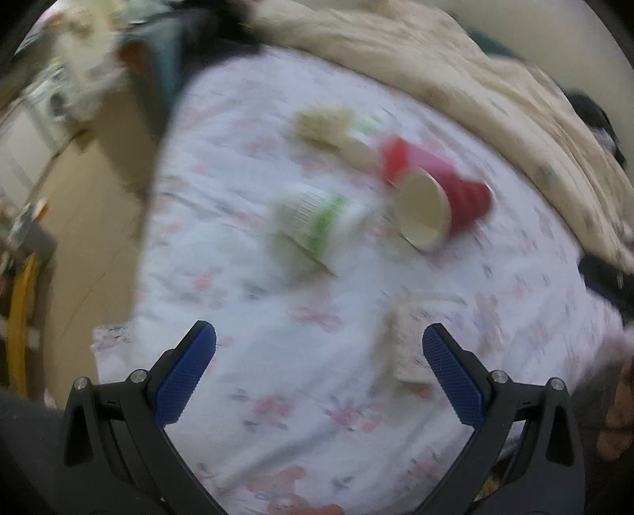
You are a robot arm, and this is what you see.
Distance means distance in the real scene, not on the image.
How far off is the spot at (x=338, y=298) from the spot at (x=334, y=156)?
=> 20.4 centimetres
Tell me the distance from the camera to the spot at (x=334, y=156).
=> 32.8 centimetres
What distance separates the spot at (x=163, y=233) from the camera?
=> 23.9 centimetres
